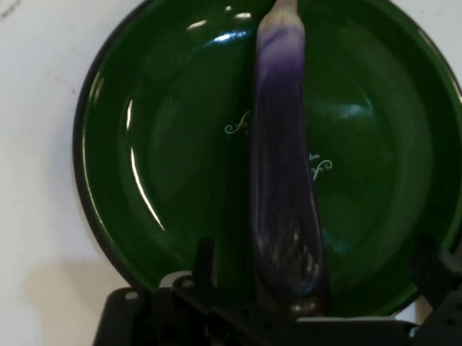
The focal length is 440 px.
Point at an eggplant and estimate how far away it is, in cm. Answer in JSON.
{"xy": [286, 216], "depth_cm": 21.8}
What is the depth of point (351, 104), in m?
0.28
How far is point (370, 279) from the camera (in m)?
0.25
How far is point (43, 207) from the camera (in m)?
0.26
